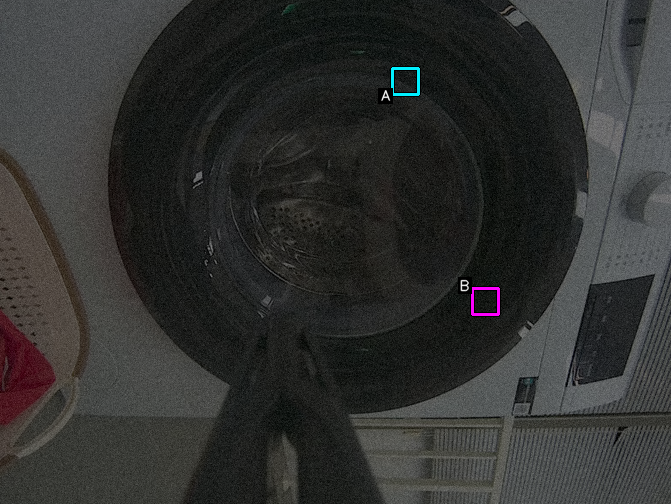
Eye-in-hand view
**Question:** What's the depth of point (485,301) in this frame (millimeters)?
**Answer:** From where the picture was taken, point (485,301) is about 449 mm away.

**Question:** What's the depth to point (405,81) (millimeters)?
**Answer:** Along the camera's viewing axis, point (405,81) is 380 mm out.

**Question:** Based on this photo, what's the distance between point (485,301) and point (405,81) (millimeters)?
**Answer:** Straight-line distance, point (485,301) to point (405,81): 233 mm.

